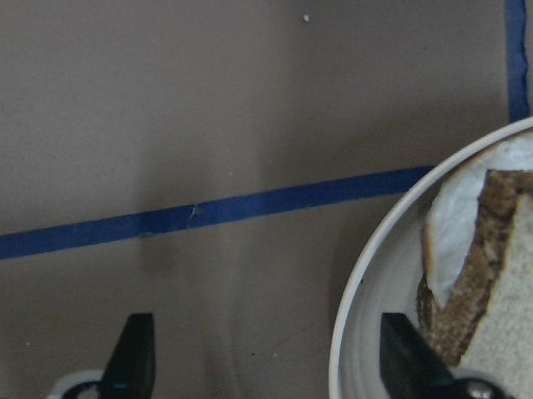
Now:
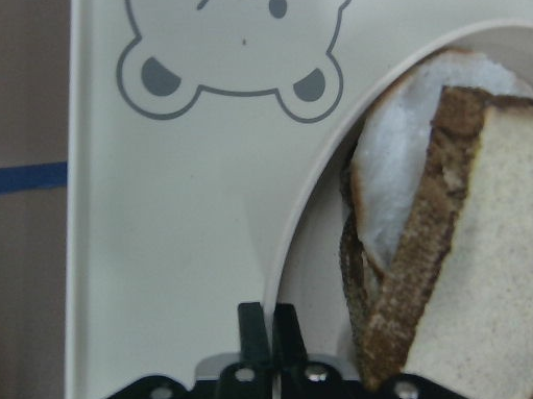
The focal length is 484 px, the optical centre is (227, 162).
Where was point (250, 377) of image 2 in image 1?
on the gripper
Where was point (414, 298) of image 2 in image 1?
moved
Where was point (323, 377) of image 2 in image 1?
on the gripper
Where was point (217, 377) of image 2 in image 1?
on the gripper
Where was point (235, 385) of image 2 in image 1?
on the gripper
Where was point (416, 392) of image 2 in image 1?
on the gripper
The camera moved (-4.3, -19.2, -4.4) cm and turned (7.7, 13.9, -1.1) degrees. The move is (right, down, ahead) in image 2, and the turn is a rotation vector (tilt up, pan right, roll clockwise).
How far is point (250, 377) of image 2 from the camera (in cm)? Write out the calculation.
Same point in image 1: it moves with the camera, so can't triangulate
Estimated depth ~ 11.2 cm
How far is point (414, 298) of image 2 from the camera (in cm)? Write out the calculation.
Same point in image 1: it moved, so can't triangulate
Estimated depth ~ 16.2 cm
